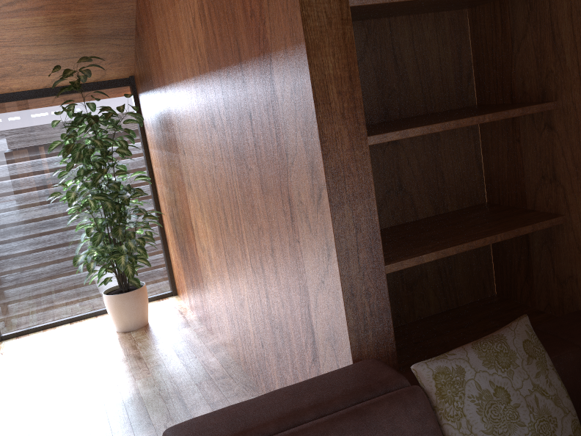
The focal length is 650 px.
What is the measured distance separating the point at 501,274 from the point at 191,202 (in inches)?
69.1

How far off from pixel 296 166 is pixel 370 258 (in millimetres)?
358

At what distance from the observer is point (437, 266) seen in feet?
8.04

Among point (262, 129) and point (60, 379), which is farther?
point (60, 379)

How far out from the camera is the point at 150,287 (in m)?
4.70

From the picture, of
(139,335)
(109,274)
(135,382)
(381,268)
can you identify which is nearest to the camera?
(381,268)

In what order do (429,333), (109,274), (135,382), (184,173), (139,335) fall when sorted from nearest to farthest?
(429,333)
(135,382)
(184,173)
(139,335)
(109,274)

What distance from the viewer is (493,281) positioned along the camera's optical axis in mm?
2554

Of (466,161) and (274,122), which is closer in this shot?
(274,122)

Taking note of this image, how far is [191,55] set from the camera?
2.86 metres

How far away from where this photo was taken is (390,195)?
234 centimetres

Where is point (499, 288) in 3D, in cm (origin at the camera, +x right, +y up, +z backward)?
(83, -28, -254)

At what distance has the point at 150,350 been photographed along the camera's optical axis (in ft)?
12.3

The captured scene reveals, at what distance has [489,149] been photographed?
2408mm

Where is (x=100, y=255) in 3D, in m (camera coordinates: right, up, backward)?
(-1.18, -0.23, -4.13)

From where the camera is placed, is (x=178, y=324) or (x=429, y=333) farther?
(x=178, y=324)

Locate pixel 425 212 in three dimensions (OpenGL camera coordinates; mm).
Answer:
(502, 21, -2399)

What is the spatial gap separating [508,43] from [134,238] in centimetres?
252

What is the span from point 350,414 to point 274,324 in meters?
1.03

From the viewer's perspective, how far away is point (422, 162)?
2368 mm

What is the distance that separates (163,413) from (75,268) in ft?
6.11

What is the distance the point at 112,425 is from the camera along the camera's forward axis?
2.92m

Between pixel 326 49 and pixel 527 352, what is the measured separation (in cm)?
96
